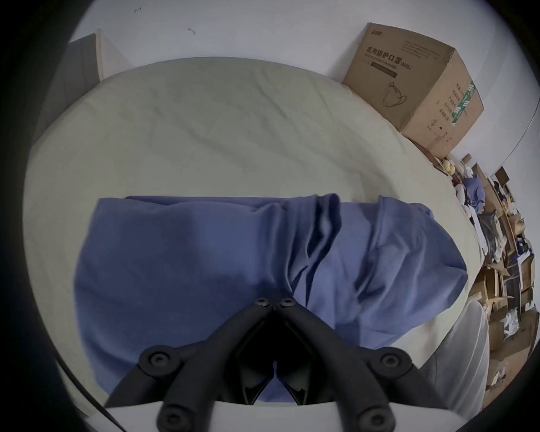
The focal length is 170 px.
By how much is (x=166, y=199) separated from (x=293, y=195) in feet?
0.423

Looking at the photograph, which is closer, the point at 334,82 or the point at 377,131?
the point at 377,131

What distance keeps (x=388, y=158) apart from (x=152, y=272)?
0.438 metres

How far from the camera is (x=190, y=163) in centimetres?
17.1

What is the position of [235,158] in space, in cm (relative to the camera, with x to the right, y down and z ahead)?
(-4.0, -6.7, 18.8)

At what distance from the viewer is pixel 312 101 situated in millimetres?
358

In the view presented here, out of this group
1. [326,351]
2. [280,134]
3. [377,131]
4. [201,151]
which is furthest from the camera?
[377,131]

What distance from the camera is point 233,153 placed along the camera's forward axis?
0.191 m

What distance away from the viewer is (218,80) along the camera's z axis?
333mm

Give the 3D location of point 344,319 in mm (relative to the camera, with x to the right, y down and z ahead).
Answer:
(64, 90, 118)

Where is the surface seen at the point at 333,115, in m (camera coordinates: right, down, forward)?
(0.148, -0.241, 0.337)

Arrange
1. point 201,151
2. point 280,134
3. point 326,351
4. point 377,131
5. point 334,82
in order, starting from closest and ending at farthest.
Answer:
1. point 326,351
2. point 201,151
3. point 280,134
4. point 377,131
5. point 334,82

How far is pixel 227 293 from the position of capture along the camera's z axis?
11.5cm

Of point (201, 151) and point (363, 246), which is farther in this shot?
point (201, 151)

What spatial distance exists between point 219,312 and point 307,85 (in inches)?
25.29

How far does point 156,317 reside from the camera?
0.308 feet

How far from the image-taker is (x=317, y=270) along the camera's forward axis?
0.131 metres

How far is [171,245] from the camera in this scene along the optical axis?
0.119 meters

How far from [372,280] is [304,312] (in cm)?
10.1

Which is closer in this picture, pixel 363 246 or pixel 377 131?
pixel 363 246

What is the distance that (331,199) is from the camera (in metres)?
0.157

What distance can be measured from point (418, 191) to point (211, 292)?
42.5 cm

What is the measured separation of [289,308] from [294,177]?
0.147 m
